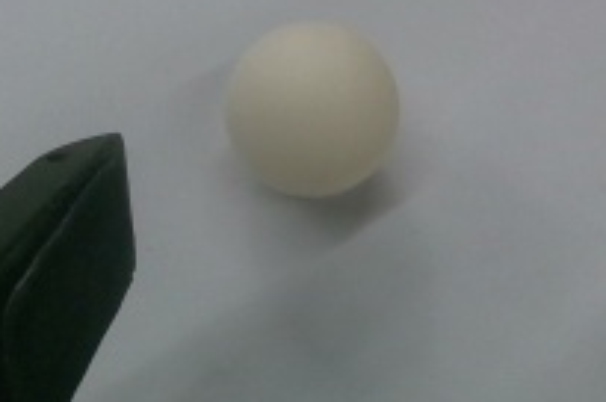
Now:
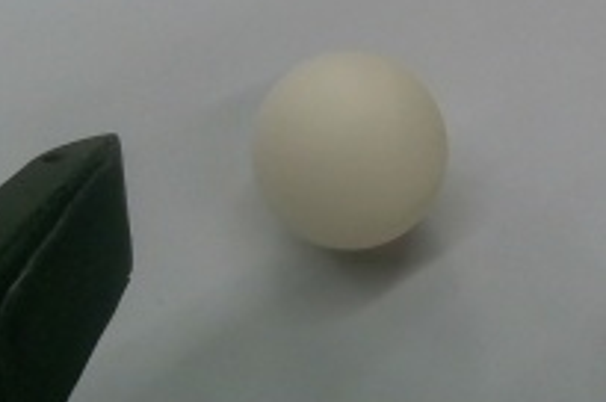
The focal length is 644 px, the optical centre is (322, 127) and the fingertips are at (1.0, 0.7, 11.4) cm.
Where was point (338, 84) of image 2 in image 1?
[300, 48]
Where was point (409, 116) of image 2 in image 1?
[362, 75]
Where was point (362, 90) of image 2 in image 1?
[320, 52]
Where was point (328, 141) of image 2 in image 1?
[289, 99]
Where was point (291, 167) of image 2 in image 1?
[257, 123]
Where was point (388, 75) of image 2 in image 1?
[344, 39]
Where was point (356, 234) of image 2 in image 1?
[315, 182]
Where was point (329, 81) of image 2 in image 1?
[292, 46]
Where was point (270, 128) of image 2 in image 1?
[239, 92]
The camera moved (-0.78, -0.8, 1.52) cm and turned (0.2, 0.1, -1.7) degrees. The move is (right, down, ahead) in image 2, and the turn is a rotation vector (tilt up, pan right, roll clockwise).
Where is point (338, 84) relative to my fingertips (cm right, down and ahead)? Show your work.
Same point in image 1: (300, 48)
Lens distortion: small
Without the rotation = (300, 48) rotated by (-0.2, -0.1, 1.7) degrees = (301, 50)
Parallax in x = 301 - 338 = -37 px
Pixels from centre = 301 - 322 = -21 px
Depth = (focal length * move right - pixels from centre * move ahead) / parallax = (644 * (-0.78) - (-21) * 1.52) / (-37) = (-502.32 - (-31.92)) / (-37) = -470.4 / (-37) = 12.7 cm
Right of the camera = (x - centre x) * depth / focal length = (338 - 322) * 12.7 / 644 = 0.3 cm
Down from the camera = (y - centre y) * depth / focal length = (84 - 127) * 12.7 / 644 = -0.8 cm
Offset = (right, down, depth) - fingertips = (0.3, -0.8, 12.7) - (1.0, 0.7, 11.4) = (-0.7, -1.5, 1.3) cm
Would closing now pinch that exact spot? no
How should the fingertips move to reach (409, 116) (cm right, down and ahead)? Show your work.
Same point in image 1: (362, 75)
Lens distortion: small
Without the rotation = (362, 75) rotated by (-0.2, -0.1, 1.7) degrees = (362, 78)
Parallax in x = 362 - 409 = -47 px
Pixels from centre = 362 - 322 = 40 px
Depth = (focal length * move right - pixels from centre * move ahead) / parallax = (644 * (-0.78) - 40 * 1.52) / (-47) = (-502.32 - 60.8) / (-47) = -563.12 / (-47) = 12.0 cm
Right of the camera = (x - centre x) * depth / focal length = (409 - 322) * 12.0 / 644 = 1.6 cm
Down from the camera = (y - centre y) * depth / focal length = (116 - 127) * 12.0 / 644 = -0.2 cm
Offset = (right, down, depth) - fingertips = (1.6, -0.2, 12.0) - (1.0, 0.7, 11.4) = (0.6, -0.9, 0.6) cm
Would closing now pinch that exact spot? maybe
